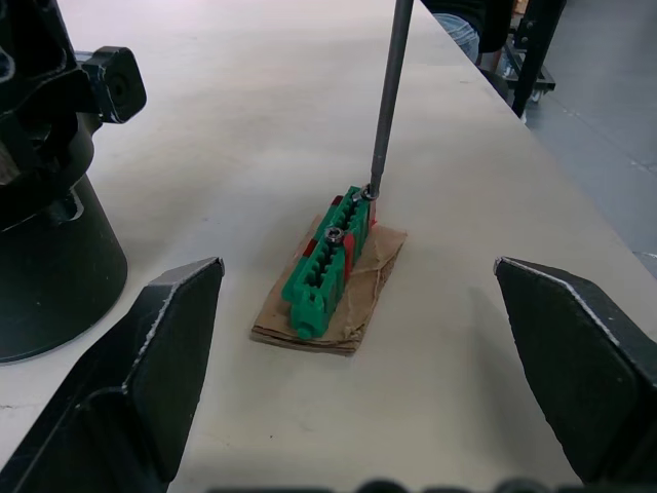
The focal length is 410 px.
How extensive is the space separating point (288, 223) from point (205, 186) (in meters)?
0.039

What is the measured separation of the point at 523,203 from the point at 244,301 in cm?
10.4

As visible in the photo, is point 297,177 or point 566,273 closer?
point 566,273

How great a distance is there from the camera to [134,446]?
6.0 centimetres

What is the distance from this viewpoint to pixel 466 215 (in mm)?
141

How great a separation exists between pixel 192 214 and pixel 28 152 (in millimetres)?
75

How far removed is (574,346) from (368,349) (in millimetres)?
47

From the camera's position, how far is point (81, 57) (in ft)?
0.246

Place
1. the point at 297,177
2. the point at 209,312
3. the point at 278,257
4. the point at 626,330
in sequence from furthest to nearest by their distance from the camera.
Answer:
1. the point at 297,177
2. the point at 278,257
3. the point at 209,312
4. the point at 626,330

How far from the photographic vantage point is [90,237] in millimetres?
99

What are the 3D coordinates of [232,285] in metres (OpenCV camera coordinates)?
(-0.028, 0.012, 0.117)

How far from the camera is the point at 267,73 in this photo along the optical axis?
0.234m

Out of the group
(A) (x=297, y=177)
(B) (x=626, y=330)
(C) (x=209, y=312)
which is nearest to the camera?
(B) (x=626, y=330)

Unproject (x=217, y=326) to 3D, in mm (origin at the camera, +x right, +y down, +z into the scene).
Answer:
(-30, 22, 107)

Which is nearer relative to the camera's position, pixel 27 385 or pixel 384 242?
pixel 27 385

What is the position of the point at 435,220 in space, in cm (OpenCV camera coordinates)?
(3.7, -0.8, 13.9)

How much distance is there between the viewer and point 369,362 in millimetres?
99

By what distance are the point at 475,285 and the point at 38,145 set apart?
0.110 m

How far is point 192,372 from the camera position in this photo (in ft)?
0.258

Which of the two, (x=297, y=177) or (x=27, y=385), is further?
(x=297, y=177)

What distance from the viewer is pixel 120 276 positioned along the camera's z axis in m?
0.115

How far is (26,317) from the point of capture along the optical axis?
9.1 cm

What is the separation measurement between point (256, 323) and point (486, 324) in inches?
2.40
